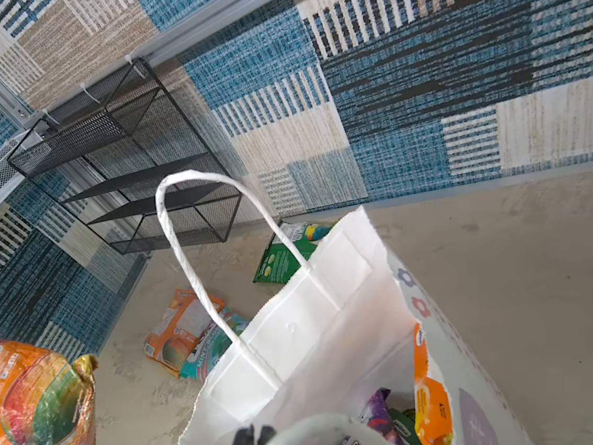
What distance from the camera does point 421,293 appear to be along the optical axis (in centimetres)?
21.4

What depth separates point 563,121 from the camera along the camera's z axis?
55.0 centimetres

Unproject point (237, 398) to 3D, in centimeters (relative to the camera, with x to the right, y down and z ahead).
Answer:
(-4.5, 12.4, 25.4)

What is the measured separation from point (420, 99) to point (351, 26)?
144 millimetres

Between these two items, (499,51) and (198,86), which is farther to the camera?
(198,86)

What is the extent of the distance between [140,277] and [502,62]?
0.827 metres

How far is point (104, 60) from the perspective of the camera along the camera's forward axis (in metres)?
0.610

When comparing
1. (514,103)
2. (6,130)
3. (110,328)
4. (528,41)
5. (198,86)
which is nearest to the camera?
(528,41)

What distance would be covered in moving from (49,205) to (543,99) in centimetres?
94.1

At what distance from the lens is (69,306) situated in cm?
77.5

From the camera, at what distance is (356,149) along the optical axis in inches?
25.56

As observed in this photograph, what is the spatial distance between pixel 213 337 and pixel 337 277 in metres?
0.360

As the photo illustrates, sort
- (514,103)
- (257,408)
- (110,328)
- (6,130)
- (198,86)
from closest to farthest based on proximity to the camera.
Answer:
(257,408), (514,103), (198,86), (6,130), (110,328)

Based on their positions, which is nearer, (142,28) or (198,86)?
(142,28)

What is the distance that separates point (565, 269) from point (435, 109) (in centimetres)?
26.4

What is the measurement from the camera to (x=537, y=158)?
1.945 feet

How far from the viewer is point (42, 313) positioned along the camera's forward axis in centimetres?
71.9

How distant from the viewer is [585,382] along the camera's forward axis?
38.1 centimetres

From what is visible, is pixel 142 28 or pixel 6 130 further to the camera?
pixel 6 130

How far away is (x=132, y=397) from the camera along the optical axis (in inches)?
24.12

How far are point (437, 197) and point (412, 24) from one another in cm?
24.9

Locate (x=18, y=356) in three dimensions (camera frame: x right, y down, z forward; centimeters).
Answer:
(-18.3, 8.2, 20.6)

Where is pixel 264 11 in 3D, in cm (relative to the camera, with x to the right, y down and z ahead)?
(-5.0, -27.7, 52.2)
